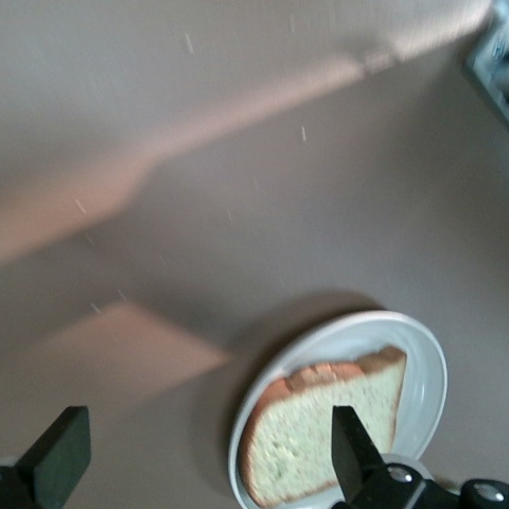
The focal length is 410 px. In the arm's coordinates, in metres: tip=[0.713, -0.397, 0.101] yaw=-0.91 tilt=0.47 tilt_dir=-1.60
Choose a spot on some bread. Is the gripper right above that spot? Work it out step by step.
Bread: at (319, 425)
Going straight down, the gripper lands at: (157, 299)
Offset right in the image ≈ 0.111 m
Offset up in the image ≈ -0.123 m
Image right, in the arm's axes = (cos(yaw), sin(yaw)) = (cos(-0.91), sin(-0.91)) = (0.614, -0.790)
Image up, in the arm's axes = (-sin(yaw), cos(yaw)) = (0.790, 0.614)
Move = offset right * image right + offset up * image up = 0.111 * (0.614, -0.790) + (-0.123) * (0.790, 0.614) = (-0.029, -0.163) m
Target = tip + move = (0.713, -0.397) + (-0.029, -0.163) = (0.684, -0.560) m
Distance to move = sqrt((-0.029)^2 + (-0.163)^2) = 0.166 m
Lined up (within 0.02 m)? 0.166 >= 0.02, so no
